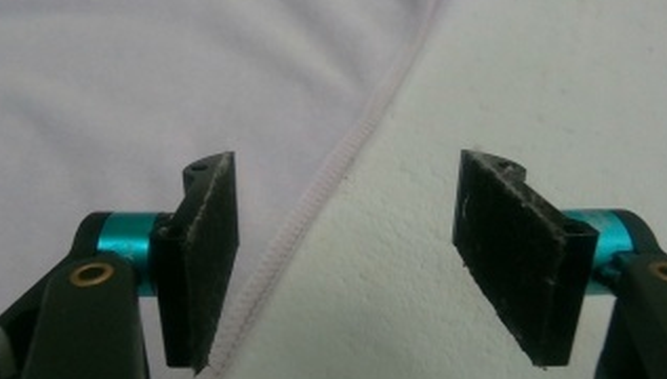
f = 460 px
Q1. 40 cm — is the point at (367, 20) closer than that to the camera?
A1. Yes.

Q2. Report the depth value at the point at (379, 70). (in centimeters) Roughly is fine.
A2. Approximately 22 cm.

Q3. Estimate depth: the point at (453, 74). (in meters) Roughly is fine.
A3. Approximately 0.21 m.

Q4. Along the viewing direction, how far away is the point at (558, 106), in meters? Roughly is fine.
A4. Approximately 0.20 m.

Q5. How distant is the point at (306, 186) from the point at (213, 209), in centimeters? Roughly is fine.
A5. Approximately 9 cm.

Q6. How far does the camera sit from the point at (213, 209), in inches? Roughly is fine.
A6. Approximately 3 in.

